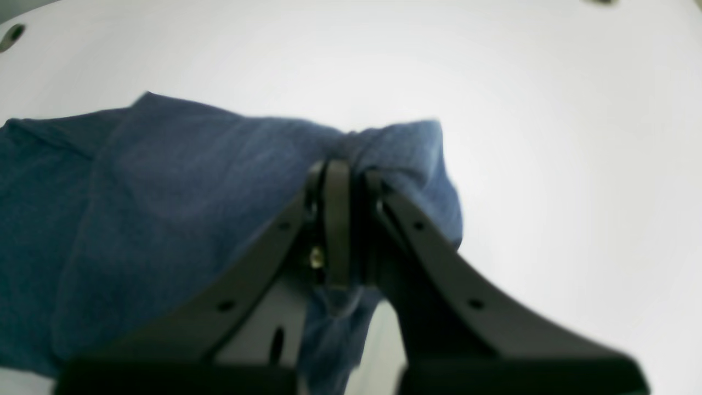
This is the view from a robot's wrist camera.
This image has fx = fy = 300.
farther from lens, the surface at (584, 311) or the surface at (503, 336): the surface at (584, 311)
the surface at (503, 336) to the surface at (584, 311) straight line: 269 millimeters
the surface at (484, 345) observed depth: 49 millimeters
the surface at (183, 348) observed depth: 48 millimeters
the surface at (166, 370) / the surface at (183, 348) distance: 12 millimeters
